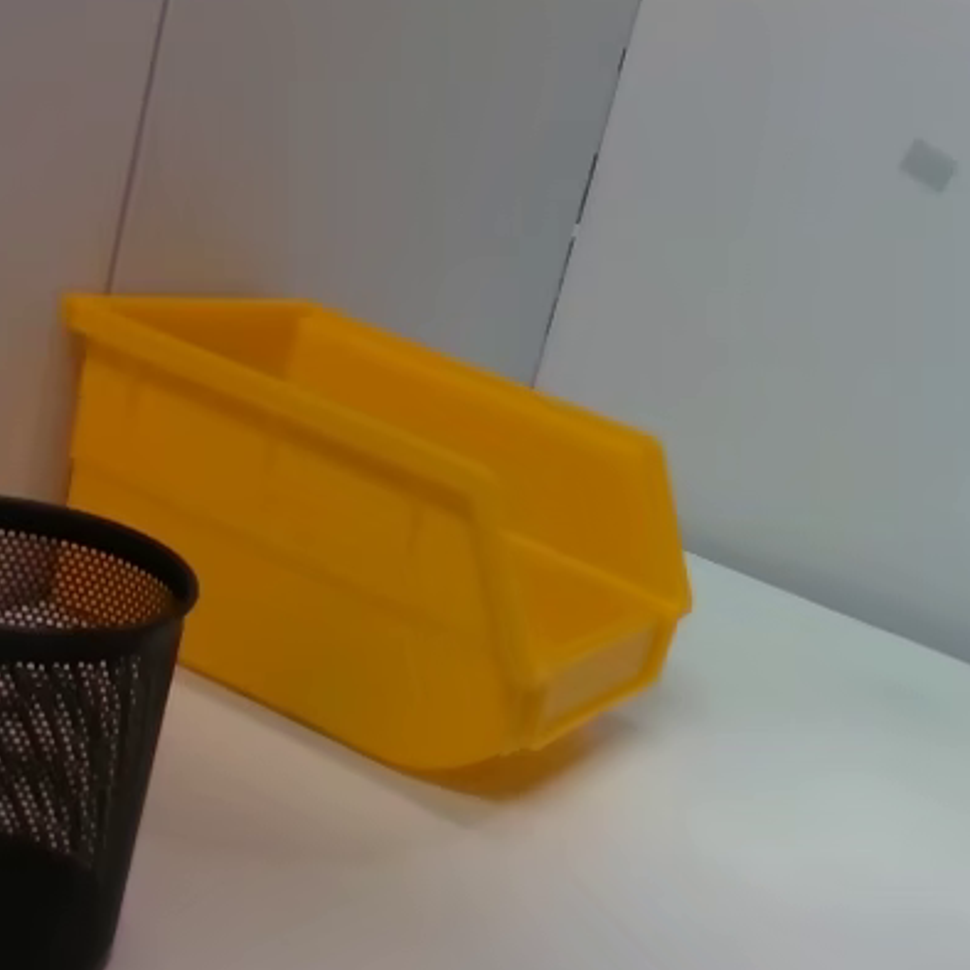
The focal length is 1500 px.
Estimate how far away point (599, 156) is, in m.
0.910
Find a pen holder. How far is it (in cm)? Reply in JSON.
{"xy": [30, 786], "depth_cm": 33.8}
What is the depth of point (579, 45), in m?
0.838
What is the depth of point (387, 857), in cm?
47.6
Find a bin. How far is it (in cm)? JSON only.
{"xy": [370, 540], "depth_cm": 51.1}
